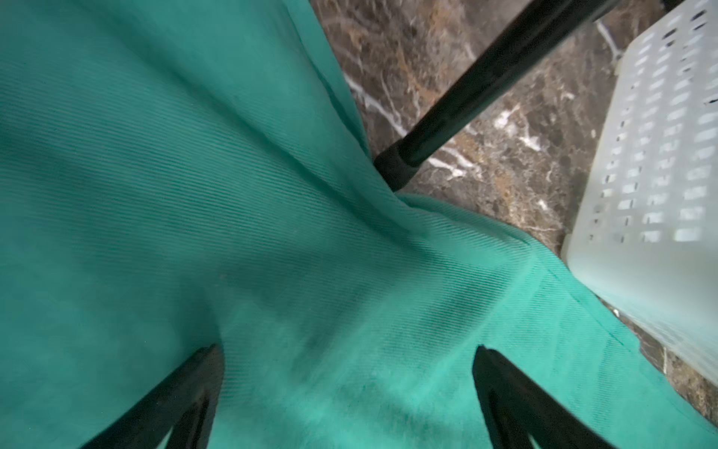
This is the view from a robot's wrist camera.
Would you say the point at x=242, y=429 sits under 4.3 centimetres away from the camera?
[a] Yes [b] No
[b] No
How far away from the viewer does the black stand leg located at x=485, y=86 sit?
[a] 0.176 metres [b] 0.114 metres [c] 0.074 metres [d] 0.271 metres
[c] 0.074 metres
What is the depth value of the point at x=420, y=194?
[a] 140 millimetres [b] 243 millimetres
[a] 140 millimetres
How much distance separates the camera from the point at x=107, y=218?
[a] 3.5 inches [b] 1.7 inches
[a] 3.5 inches
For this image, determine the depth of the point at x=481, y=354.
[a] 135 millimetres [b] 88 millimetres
[b] 88 millimetres
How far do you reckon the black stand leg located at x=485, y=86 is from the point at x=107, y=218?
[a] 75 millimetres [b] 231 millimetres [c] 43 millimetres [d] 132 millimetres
[d] 132 millimetres
